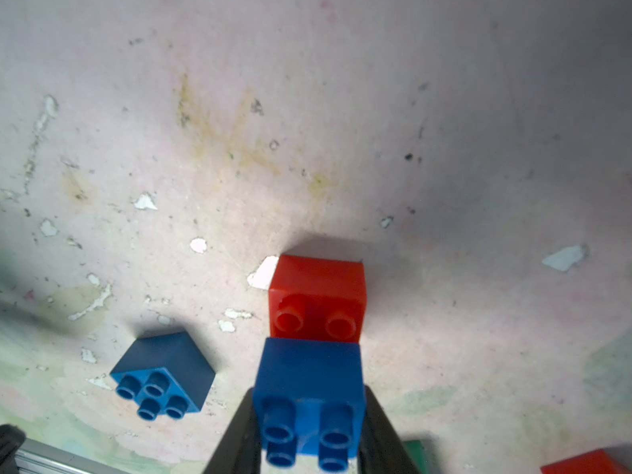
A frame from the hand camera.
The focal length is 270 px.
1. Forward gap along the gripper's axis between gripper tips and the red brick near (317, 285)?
0.4 in.
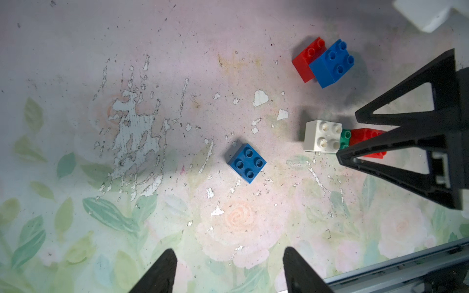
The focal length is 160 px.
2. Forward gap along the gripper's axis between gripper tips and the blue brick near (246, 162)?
3.9 in.
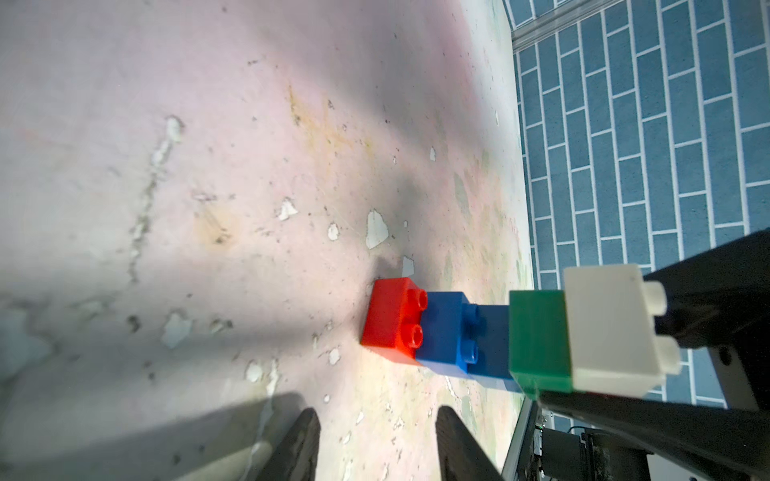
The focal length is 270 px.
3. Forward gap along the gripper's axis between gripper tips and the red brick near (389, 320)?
1.2 in.
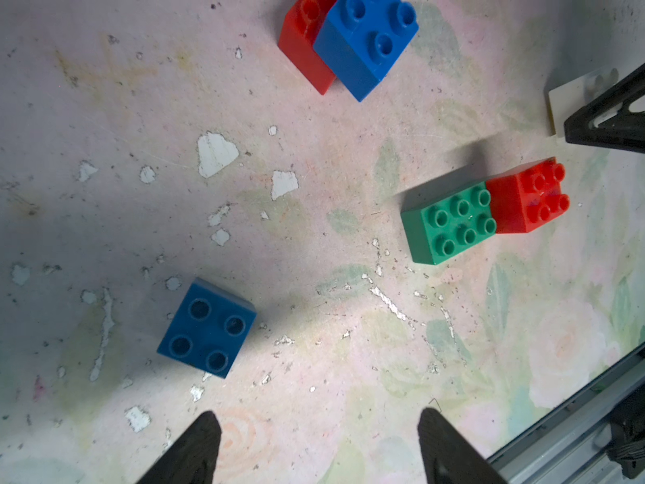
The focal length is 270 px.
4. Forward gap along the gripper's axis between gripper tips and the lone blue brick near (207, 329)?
1.2 in.
